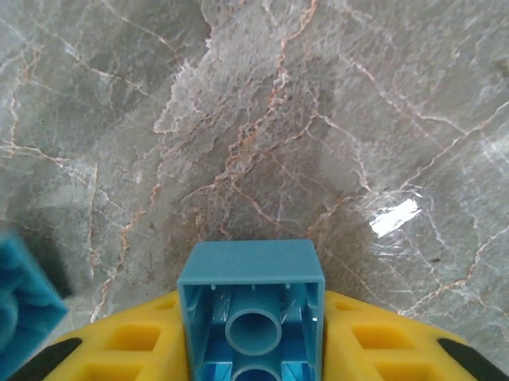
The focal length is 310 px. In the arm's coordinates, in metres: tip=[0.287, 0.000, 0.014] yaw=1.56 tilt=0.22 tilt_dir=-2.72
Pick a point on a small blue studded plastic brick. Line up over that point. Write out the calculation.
Small blue studded plastic brick: at (251, 295)
Spot straight below the gripper: (259, 304)
Offset right in the picture: about 0.000 m
Offset up in the picture: about 0.014 m
Picture right, in the arm's axes = (cos(yaw), sin(yaw)) = (cos(1.56), sin(1.56)) = (0.011, 1.000)
Picture up, in the arm's axes = (-sin(yaw), cos(yaw)) = (-1.000, 0.011)
Move = offset right * picture right + offset up * picture up = 0.000 * (0.011, 1.000) + 0.014 * (-1.000, 0.011) = (-0.014, 0.000) m
Target = tip + move = (0.287, 0.000) + (-0.014, 0.000) = (0.273, 0.000) m
Distance to move = sqrt((-0.014)^2 + 0.000^2) = 0.014 m
Lined up before moving (within 0.02 m)? 0.014 < 0.02, so yes
